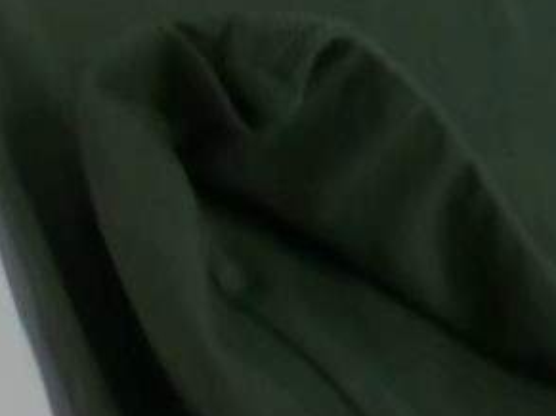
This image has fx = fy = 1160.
By my estimate, the point at (25,128) is 24.2 cm from the camera.
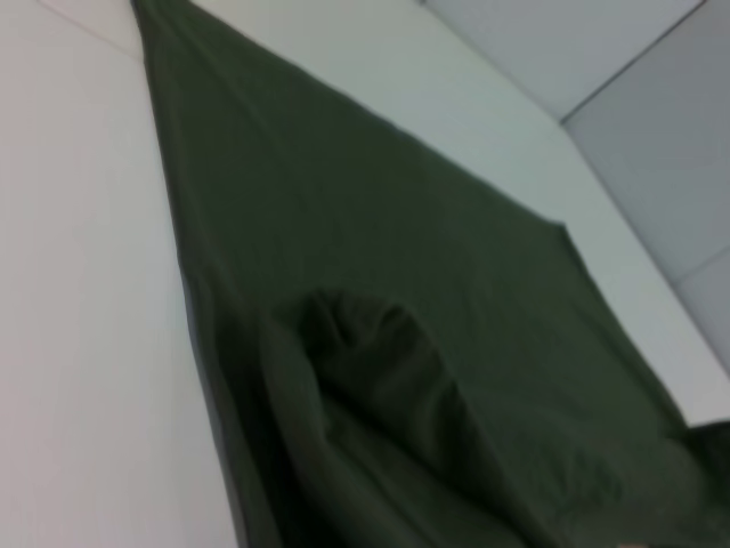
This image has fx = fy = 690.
By my estimate, the counter near (80,344) is 22.0 cm from the camera.
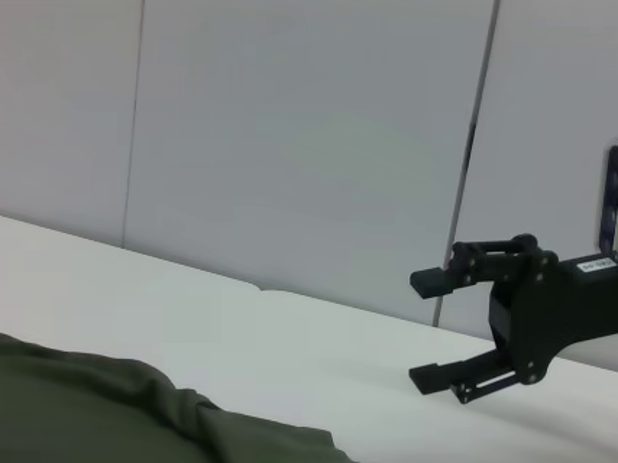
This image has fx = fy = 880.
By my estimate, the point at (103,360) is 63.5 cm from the camera.
